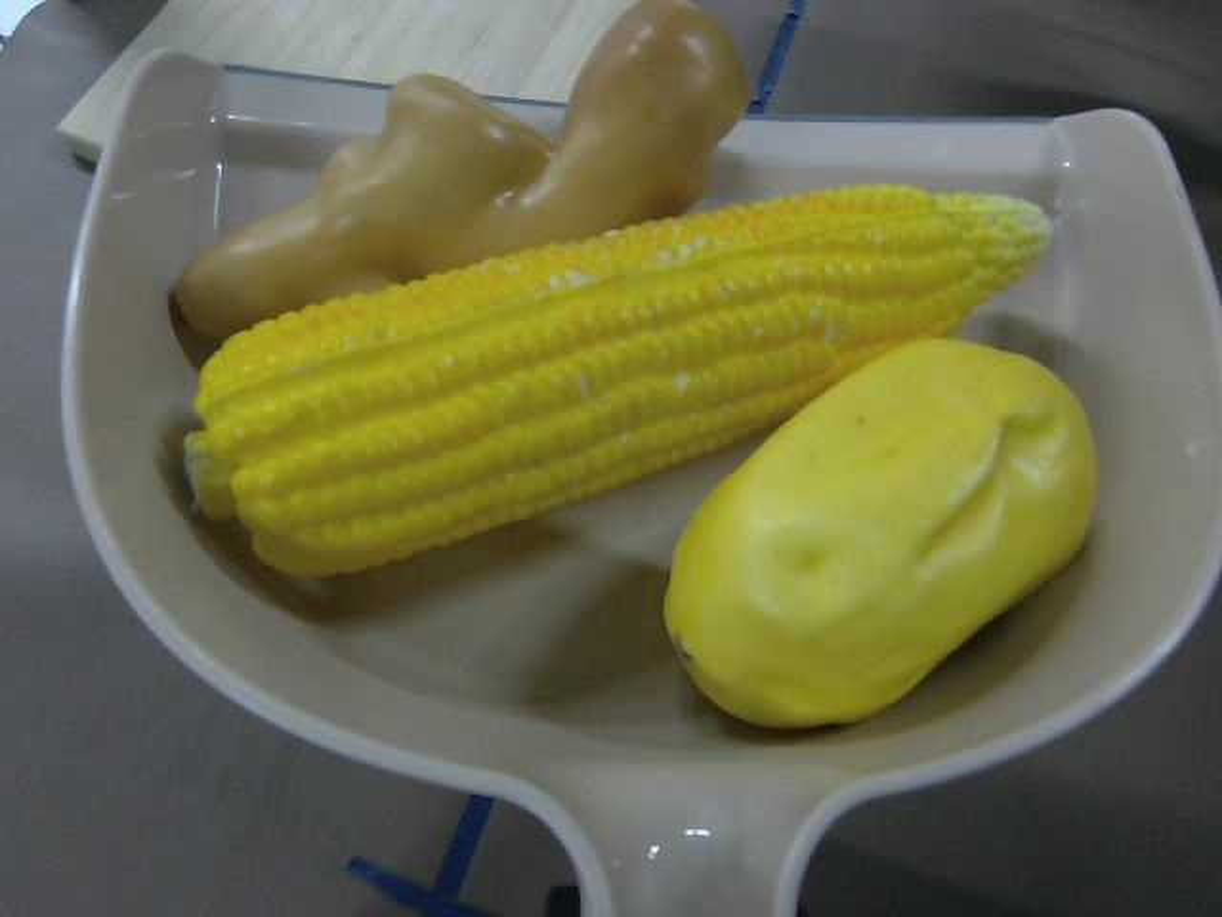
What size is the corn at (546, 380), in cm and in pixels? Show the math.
True size ≈ 19.3 cm
Opposite edges: (191, 476), (1045, 246)
Size in the image = √((1045 - 191)² + (476 - 246)²) = 884 px
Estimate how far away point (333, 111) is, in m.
0.229
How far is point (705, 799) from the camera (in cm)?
13.6
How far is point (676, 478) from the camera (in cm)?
20.5
